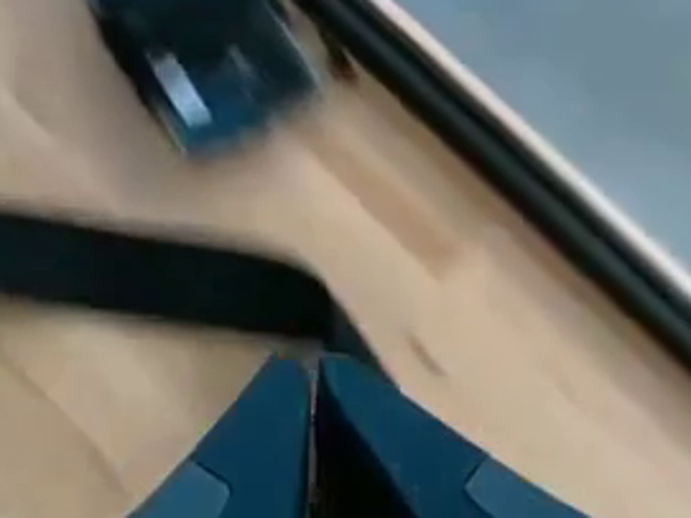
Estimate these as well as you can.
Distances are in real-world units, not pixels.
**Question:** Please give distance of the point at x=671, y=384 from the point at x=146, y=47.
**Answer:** 29.9 centimetres.

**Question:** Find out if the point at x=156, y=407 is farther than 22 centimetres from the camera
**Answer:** Yep.

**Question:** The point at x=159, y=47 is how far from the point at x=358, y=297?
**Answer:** 15.1 centimetres.

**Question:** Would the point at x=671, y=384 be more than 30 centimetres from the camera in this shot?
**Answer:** Yep.

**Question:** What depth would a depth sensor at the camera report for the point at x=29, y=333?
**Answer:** 35.3 centimetres.

